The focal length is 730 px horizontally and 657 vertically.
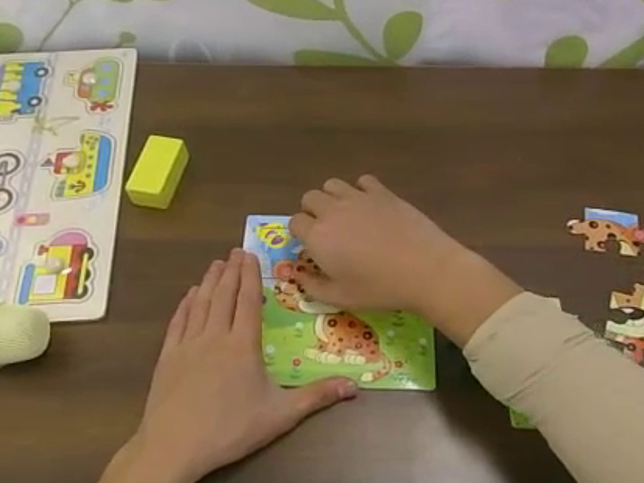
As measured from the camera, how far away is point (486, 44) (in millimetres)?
656

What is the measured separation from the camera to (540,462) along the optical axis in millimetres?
510

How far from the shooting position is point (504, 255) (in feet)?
1.904

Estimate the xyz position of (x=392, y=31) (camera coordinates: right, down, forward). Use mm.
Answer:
(64, -207, 631)

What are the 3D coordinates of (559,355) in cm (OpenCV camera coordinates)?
(13.1, 6.9, 41.2)

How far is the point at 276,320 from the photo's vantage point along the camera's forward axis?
0.561 metres

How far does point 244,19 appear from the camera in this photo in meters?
0.645

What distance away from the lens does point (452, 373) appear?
0.532 m

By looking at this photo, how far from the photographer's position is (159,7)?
65.4cm

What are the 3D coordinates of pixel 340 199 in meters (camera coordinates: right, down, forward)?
(0.014, -0.034, 0.521)

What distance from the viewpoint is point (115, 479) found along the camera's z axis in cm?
45.3

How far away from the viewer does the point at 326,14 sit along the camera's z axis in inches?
24.34

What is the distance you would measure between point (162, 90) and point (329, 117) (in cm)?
16.0
